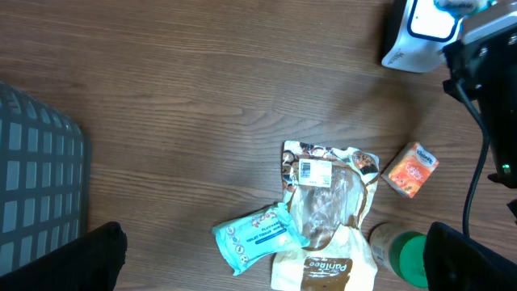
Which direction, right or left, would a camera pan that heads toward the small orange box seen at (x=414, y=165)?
Right
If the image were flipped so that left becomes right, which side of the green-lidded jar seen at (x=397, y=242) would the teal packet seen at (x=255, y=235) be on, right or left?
Right
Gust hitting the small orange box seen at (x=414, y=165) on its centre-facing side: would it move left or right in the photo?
Right
